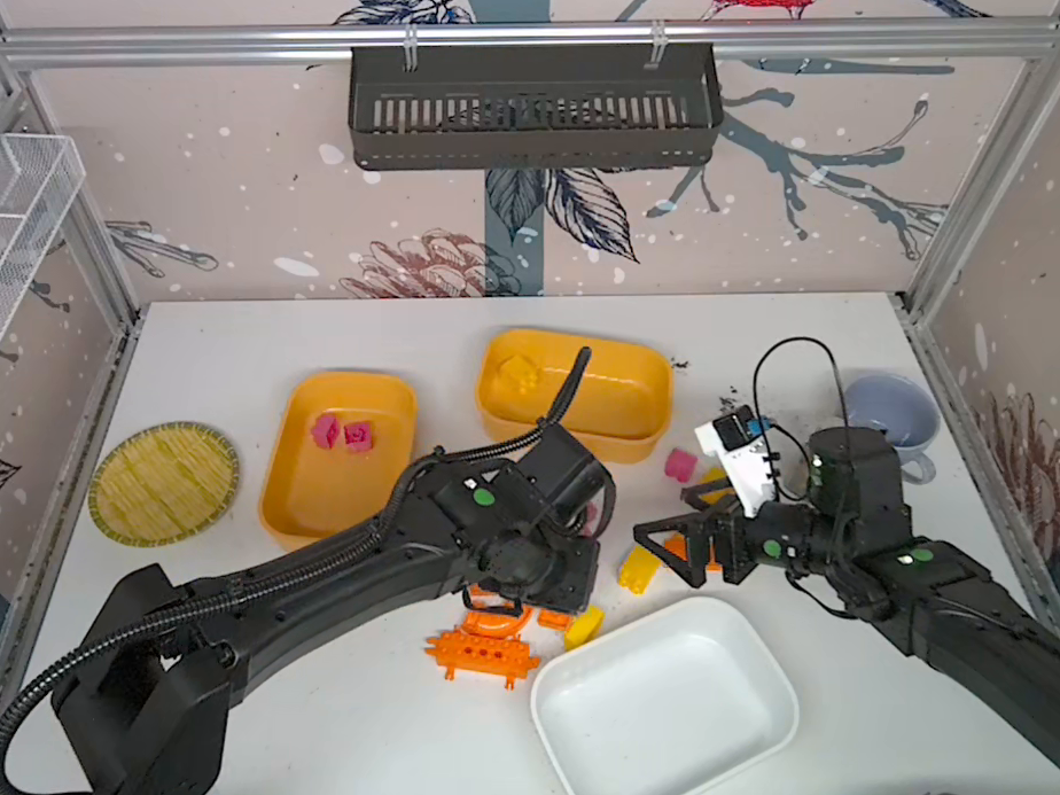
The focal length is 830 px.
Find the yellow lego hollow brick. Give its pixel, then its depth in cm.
(517, 371), 113.3 cm
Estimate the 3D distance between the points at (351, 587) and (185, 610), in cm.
10.1
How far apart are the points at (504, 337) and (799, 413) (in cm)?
41.0
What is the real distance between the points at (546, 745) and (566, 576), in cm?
17.2
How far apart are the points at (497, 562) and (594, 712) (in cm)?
36.3
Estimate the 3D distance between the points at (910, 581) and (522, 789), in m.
0.433
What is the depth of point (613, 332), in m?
1.226
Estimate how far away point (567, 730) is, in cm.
85.2
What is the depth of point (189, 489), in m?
1.041
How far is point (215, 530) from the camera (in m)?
0.995
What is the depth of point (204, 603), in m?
0.467
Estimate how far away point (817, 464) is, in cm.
68.1
